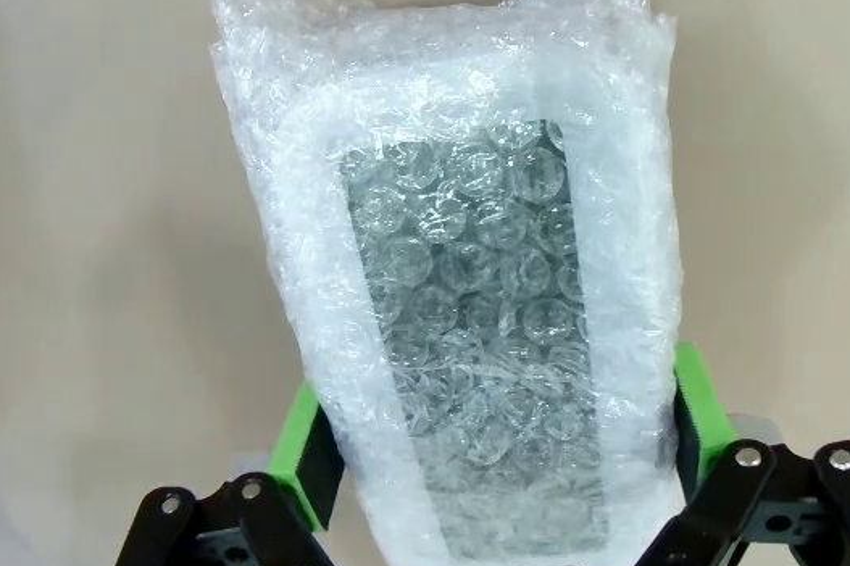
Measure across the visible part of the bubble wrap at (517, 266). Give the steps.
Actual size ≈ 8.0 cm
Edge pixels: (271, 266), (679, 266)
Size in pixels = 679 - 271 = 408 px
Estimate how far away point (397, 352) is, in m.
0.11
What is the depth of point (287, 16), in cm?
10.6
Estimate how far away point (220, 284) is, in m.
0.17
